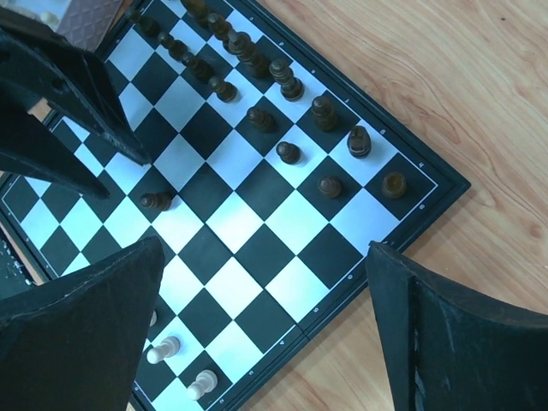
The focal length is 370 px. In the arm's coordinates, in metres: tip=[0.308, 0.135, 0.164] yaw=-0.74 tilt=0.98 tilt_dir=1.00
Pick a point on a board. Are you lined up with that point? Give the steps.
Board: pixel (265, 241)
Going straight down, the gripper lands at: (314, 240)
Offset right in the picture ≈ -0.038 m
Offset up in the picture ≈ -0.001 m
Picture right, in the arm's axes = (cos(yaw), sin(yaw)) = (cos(-0.74), sin(-0.74)) = (0.738, -0.674)
Picture up, in the arm's axes = (-sin(yaw), cos(yaw)) = (0.674, 0.738)
Move = offset right × picture right + offset up × picture up = -0.038 × (0.738, -0.674) + (-0.001) × (0.674, 0.738) = (-0.029, 0.025) m
New position = tip + move = (0.308, 0.135) + (-0.029, 0.025) = (0.279, 0.160) m
Length of the move = √((-0.029)² + 0.025²) = 0.038 m
Lined up (within 0.02 m)? 0.038 ≥ 0.02, so no
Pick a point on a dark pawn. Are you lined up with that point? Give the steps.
Dark pawn: pixel (293, 89)
Going straight down, the gripper lands at: (314, 240)
Offset right in the picture ≈ -0.011 m
Offset up in the picture ≈ 0.109 m
Picture right, in the arm's axes = (cos(yaw), sin(yaw)) = (cos(-0.74), sin(-0.74)) = (0.738, -0.674)
Picture up, in the arm's axes = (-sin(yaw), cos(yaw)) = (0.674, 0.738)
Move = offset right × picture right + offset up × picture up = -0.011 × (0.738, -0.674) + 0.109 × (0.674, 0.738) = (0.065, 0.088) m
New position = tip + move = (0.308, 0.135) + (0.065, 0.088) = (0.373, 0.223) m
Length of the move = √(0.065² + 0.088²) = 0.109 m
Lined up (within 0.02 m)? 0.109 ≥ 0.02, so no
